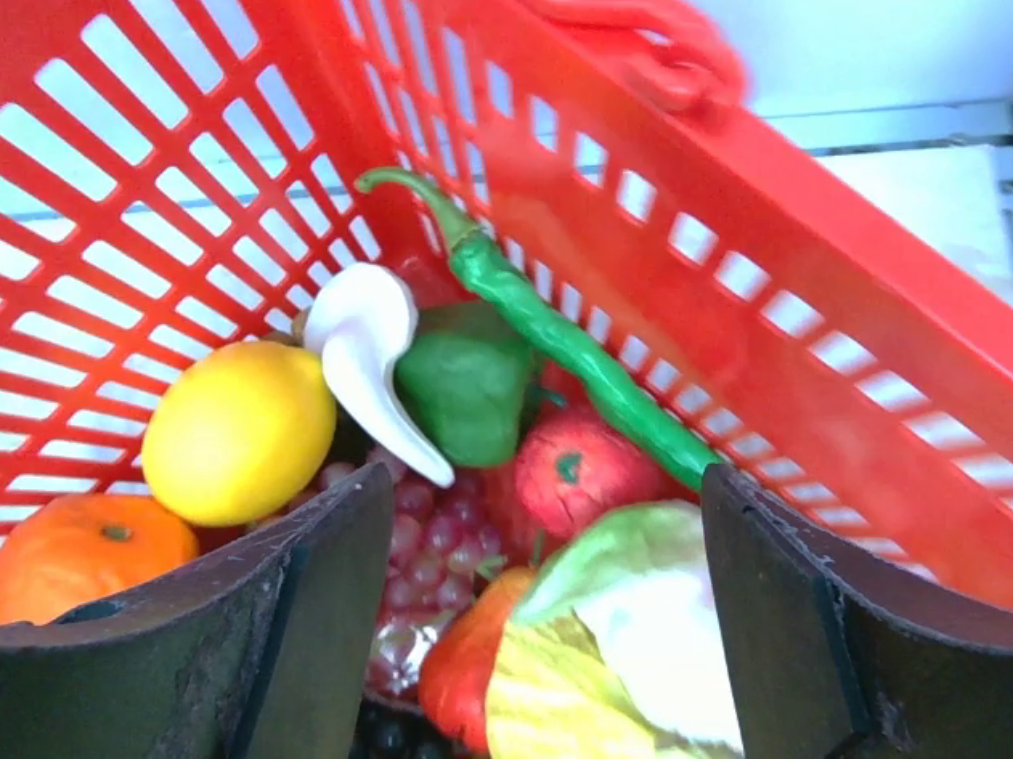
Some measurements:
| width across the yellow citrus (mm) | 81 |
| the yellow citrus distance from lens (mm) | 268 |
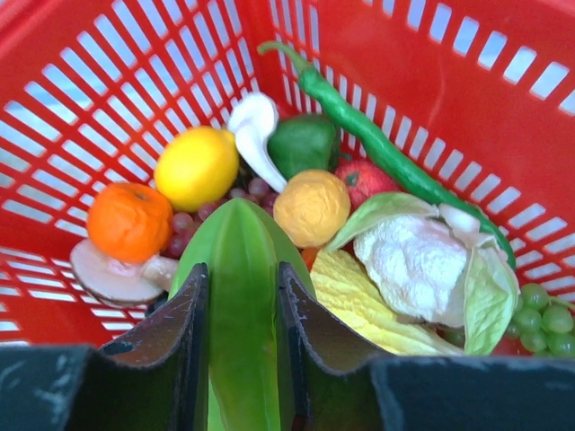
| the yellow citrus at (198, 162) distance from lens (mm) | 331 |
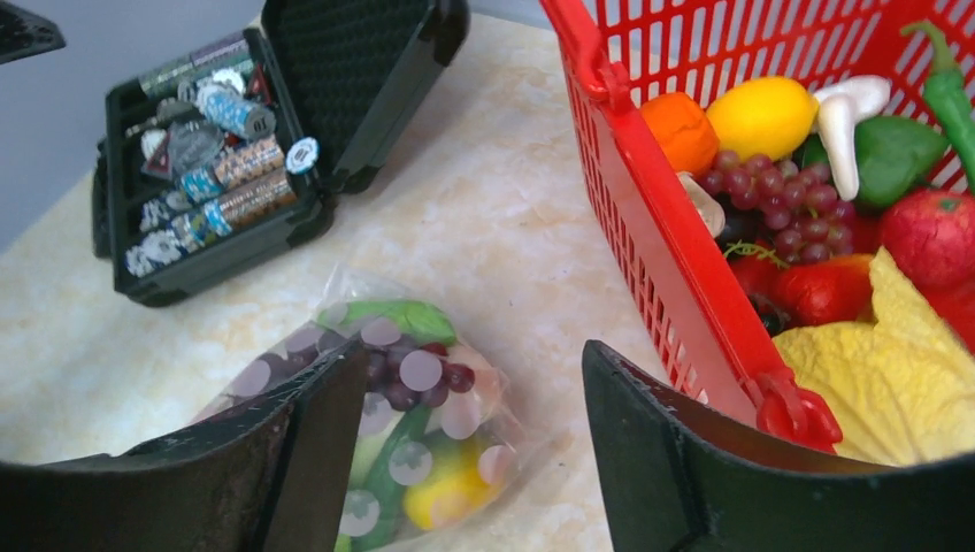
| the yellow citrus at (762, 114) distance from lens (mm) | 372 |
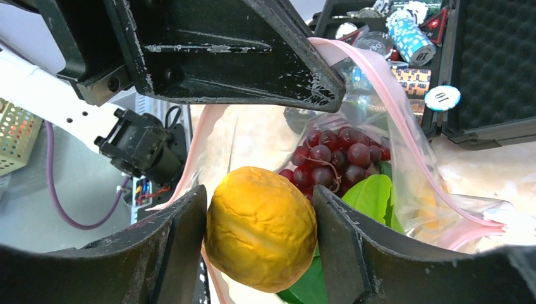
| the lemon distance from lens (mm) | 114 |
